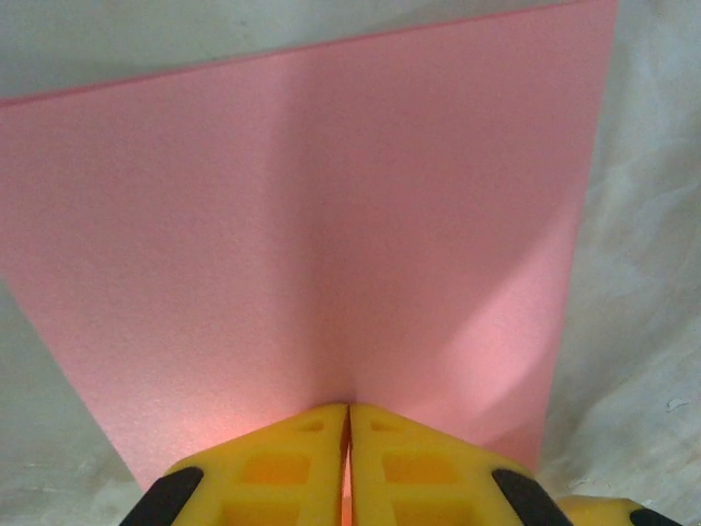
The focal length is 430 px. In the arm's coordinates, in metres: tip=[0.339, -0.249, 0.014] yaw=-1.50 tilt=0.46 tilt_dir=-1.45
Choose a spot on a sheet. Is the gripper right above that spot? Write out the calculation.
Sheet: at (329, 219)
Spot straight below the gripper: (347, 424)
Gap right in the picture ≈ -0.005 m
Gap up in the picture ≈ 0.048 m
Picture right, in the arm's axes = (cos(yaw), sin(yaw)) = (cos(-1.50), sin(-1.50)) = (0.071, -0.997)
Picture up, in the arm's axes = (-sin(yaw), cos(yaw)) = (0.997, 0.071)
Move = gap right × picture right + gap up × picture up = -0.005 × (0.071, -0.997) + 0.048 × (0.997, 0.071) = (0.048, 0.008) m
New position = tip + move = (0.339, -0.249) + (0.048, 0.008) = (0.387, -0.241) m
Distance to move = √(0.048² + 0.008²) = 0.049 m
Lined up (within 0.02 m)? 0.049 ≥ 0.02, so no
